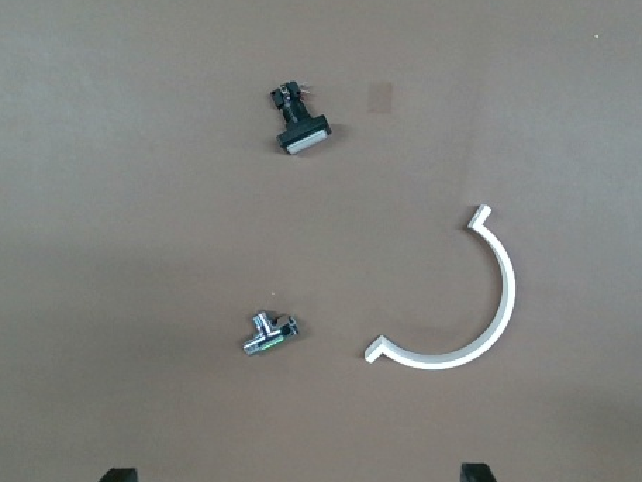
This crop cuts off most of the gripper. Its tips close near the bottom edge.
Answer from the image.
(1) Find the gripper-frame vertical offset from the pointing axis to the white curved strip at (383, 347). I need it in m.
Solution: 0.047 down
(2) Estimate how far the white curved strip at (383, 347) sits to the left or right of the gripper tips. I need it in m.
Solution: 0.057 right
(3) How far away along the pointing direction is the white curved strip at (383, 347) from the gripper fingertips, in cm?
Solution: 38.6
